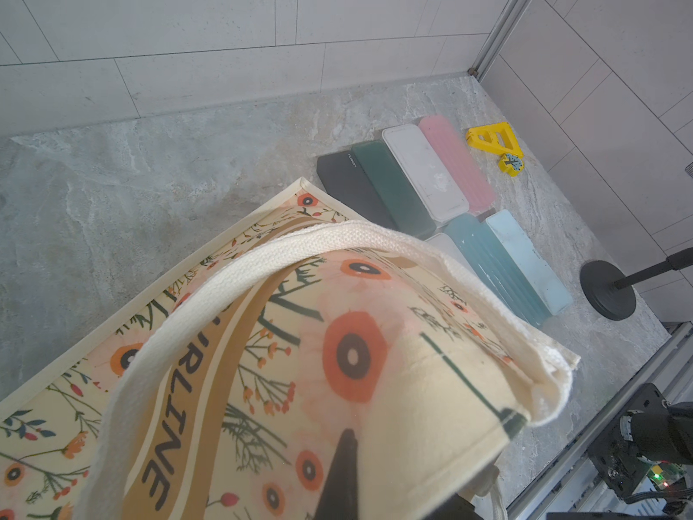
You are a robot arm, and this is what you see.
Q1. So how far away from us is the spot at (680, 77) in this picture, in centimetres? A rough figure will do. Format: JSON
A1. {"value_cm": 51}

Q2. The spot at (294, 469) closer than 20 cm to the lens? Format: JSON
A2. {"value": true}

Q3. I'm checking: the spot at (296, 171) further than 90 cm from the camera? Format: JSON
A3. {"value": false}

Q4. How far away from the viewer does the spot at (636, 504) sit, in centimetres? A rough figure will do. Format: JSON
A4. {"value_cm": 39}

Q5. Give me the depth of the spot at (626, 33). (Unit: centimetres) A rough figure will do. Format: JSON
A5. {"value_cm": 56}

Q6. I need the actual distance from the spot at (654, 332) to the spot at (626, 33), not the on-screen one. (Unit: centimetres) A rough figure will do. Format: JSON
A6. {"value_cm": 55}

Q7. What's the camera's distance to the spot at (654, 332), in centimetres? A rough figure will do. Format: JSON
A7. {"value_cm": 53}

